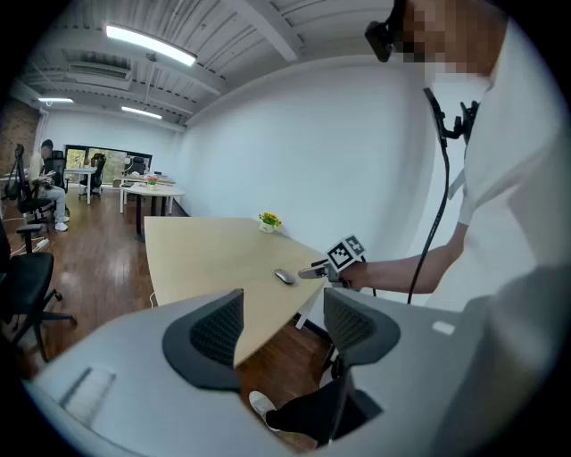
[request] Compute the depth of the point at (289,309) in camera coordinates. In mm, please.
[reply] 424 millimeters from the camera.
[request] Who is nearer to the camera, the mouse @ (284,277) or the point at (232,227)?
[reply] The mouse @ (284,277) is nearer the lens.
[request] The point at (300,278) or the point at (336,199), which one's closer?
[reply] The point at (300,278) is the nearer one.
